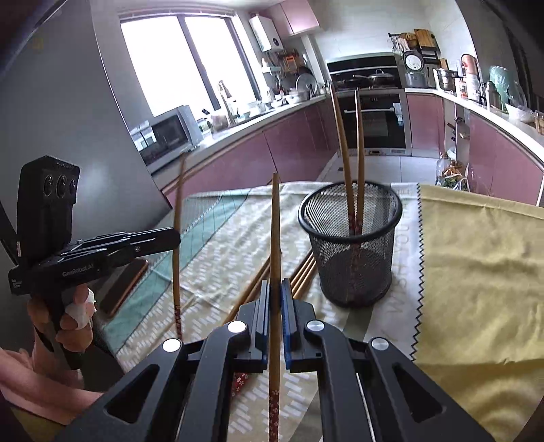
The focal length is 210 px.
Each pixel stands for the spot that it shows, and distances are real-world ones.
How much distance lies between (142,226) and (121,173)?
0.18 meters

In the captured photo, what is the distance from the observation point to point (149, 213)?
22.59 inches

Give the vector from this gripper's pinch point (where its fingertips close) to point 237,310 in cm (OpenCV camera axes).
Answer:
(-4.4, 5.3, 10.7)

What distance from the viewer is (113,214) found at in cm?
47.2

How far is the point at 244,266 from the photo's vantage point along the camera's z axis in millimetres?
292

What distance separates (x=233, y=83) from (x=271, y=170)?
1376 mm

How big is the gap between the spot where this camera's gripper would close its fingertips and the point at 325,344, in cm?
6.4

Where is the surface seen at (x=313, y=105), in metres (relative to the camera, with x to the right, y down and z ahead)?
(0.404, -1.275, 1.736)

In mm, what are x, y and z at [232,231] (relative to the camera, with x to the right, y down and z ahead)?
(-73, -8, 374)

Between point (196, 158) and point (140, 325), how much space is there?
0.72m

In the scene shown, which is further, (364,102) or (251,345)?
(364,102)

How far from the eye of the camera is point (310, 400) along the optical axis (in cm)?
13.3

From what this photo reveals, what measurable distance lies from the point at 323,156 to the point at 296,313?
2114 millimetres

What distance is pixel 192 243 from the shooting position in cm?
38.5

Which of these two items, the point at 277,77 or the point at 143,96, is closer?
the point at 143,96

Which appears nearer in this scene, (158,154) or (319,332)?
(319,332)

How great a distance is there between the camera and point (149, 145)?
2.557 ft

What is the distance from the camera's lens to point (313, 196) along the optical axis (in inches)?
7.67

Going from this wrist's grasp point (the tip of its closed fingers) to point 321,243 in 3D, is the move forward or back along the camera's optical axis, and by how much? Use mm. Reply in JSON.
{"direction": "forward", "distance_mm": 26}

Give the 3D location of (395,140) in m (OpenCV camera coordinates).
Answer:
(1.360, -1.055, 1.846)

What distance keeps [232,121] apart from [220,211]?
139.4 cm

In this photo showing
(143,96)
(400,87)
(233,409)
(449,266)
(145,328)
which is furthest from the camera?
(400,87)

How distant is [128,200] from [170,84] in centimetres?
133.3

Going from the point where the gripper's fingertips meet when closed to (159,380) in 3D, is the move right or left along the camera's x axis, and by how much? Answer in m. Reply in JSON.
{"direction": "left", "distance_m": 0.037}

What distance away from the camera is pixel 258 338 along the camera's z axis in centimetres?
7.5

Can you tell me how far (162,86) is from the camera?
1129mm

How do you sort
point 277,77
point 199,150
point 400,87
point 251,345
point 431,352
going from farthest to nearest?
point 277,77 → point 400,87 → point 199,150 → point 431,352 → point 251,345
